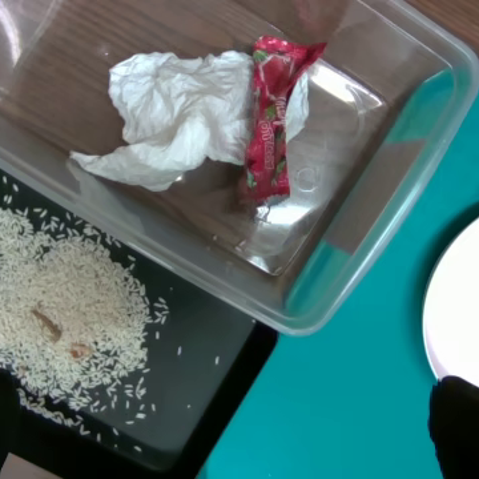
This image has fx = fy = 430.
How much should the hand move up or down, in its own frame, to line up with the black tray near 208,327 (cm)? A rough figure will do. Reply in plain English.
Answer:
In the end effector's frame, the vertical correction needed to align with the black tray near 208,327 is 14 cm down.
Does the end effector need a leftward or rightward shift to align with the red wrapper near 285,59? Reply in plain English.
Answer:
In this image, the red wrapper near 285,59 sits on the gripper's right.
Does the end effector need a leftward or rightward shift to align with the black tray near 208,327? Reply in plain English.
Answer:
In this image, the black tray near 208,327 sits on the gripper's left.
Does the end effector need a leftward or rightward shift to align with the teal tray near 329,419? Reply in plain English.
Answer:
In this image, the teal tray near 329,419 sits on the gripper's right.
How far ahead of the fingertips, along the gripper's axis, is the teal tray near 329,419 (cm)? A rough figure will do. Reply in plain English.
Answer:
The approach-axis offset between the TCP and the teal tray near 329,419 is 18 cm.
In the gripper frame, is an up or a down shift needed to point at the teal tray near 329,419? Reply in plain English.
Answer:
In gripper coordinates, pointing straight at the teal tray near 329,419 requires the gripper to move down.
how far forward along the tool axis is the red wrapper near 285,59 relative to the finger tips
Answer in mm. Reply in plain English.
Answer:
The forward distance from the fingertips along the gripper's axis to the red wrapper near 285,59 is 253 mm.
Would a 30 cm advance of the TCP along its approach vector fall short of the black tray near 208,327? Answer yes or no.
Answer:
no
